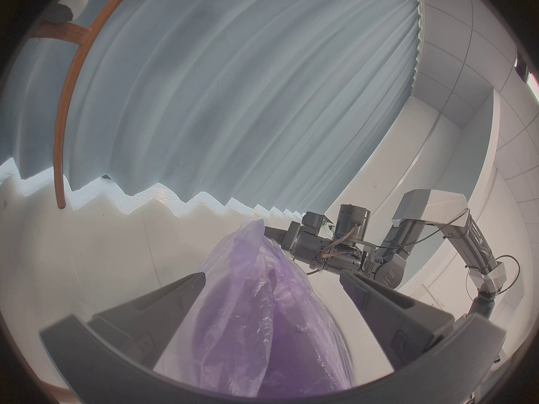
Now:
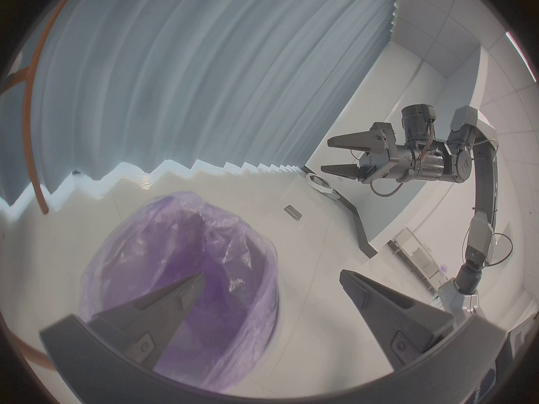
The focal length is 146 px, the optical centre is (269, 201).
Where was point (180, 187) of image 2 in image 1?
[212, 222]
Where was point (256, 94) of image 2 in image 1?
[298, 145]
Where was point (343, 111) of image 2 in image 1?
[365, 165]
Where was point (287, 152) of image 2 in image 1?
[311, 201]
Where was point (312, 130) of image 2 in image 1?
[336, 182]
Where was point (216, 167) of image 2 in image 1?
[247, 207]
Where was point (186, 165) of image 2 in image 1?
[220, 201]
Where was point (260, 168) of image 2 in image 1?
[284, 213]
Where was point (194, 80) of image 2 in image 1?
[249, 122]
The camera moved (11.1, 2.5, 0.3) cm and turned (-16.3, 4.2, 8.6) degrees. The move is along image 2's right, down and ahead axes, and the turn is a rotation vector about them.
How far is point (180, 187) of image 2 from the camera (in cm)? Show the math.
Same point in image 1: (212, 222)
Lens distortion: too large to triangulate
Depth by eye ≈ 60.0 cm
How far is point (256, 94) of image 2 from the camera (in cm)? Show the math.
Same point in image 1: (298, 145)
Lens distortion: too large to triangulate
Depth by eye ≈ 63.9 cm
